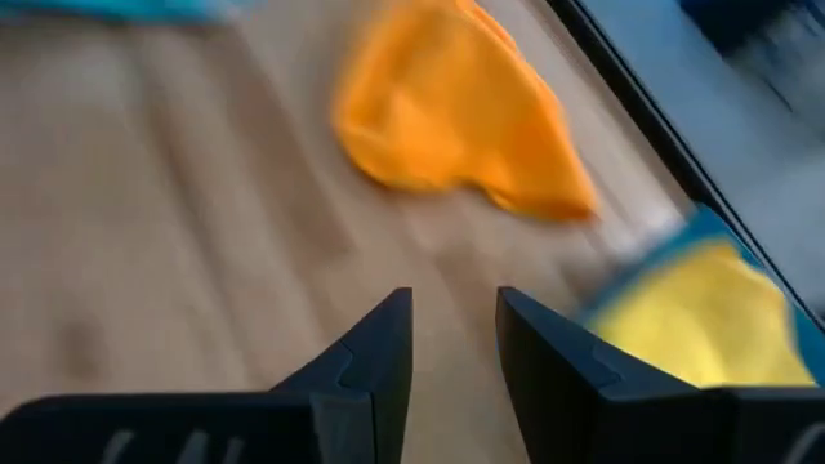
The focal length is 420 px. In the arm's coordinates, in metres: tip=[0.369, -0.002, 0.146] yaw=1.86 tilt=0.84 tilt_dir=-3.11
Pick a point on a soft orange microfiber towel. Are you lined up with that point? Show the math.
Soft orange microfiber towel: at (447, 120)
Where the gripper would land, going straight down: (360, 376)
Error right in the picture ≈ 0.052 m
Error up in the picture ≈ 0.187 m
Picture right, in the arm's axes = (cos(yaw), sin(yaw)) = (cos(1.86), sin(1.86)) = (-0.285, 0.958)
Picture up, in the arm's axes = (-sin(yaw), cos(yaw)) = (-0.958, -0.285)
Move = error right × picture right + error up × picture up = 0.052 × (-0.285, 0.958) + 0.187 × (-0.958, -0.285) = (-0.194, -0.003) m
Target = tip + move = (0.369, -0.002) + (-0.194, -0.003) = (0.175, -0.005) m
Distance to move = √((-0.194)² + (-0.003)²) = 0.194 m
Lined up (within 0.02 m)? 0.194 ≥ 0.02, so no
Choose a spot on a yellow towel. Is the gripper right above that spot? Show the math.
Yellow towel: at (700, 321)
Where the gripper would land, going straight down: (360, 376)
Error right in the picture ≈ 0.229 m
Error up in the picture ≈ 0.039 m
Picture right, in the arm's axes = (cos(yaw), sin(yaw)) = (cos(1.86), sin(1.86)) = (-0.285, 0.958)
Picture up, in the arm's axes = (-sin(yaw), cos(yaw)) = (-0.958, -0.285)
Move = error right × picture right + error up × picture up = 0.229 × (-0.285, 0.958) + 0.039 × (-0.958, -0.285) = (-0.103, 0.208) m
Target = tip + move = (0.369, -0.002) + (-0.103, 0.208) = (0.266, 0.206) m
Distance to move = √((-0.103)² + 0.208²) = 0.232 m
Lined up (within 0.02 m)? 0.232 ≥ 0.02, so no
